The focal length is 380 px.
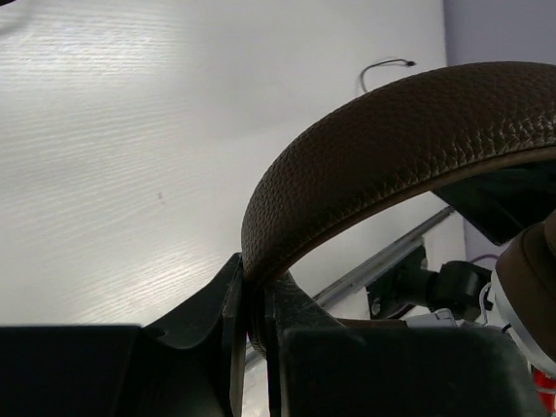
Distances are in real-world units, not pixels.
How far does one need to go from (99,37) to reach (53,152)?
10.3cm

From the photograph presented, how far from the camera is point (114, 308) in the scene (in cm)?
33.2

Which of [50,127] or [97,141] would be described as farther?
[97,141]

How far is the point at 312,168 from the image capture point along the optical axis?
0.330ft

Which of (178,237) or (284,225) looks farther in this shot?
(178,237)

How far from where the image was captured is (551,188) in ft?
0.890

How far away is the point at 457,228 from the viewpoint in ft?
2.796

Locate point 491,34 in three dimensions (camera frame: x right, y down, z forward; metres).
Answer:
(0.399, -0.325, 0.719)

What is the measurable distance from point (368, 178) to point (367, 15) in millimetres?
571

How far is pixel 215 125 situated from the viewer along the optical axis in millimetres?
396

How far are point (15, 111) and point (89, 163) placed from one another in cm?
6.3

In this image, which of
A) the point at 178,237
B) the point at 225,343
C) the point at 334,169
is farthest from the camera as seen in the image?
the point at 178,237

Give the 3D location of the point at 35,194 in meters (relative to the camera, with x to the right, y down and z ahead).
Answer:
(-0.186, -0.010, 0.286)

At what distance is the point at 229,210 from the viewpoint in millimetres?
416

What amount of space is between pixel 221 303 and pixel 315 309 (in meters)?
0.023

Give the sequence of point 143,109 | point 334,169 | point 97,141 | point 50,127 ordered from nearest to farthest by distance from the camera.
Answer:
point 334,169 < point 50,127 < point 97,141 < point 143,109

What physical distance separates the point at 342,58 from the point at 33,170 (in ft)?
1.364

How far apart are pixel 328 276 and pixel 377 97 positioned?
462 millimetres

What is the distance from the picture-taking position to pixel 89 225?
315mm

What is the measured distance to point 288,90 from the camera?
468 mm

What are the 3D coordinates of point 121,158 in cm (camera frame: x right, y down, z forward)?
(-13.7, -4.3, 33.1)

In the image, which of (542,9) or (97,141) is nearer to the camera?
(97,141)

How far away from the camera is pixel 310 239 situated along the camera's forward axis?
0.097 meters
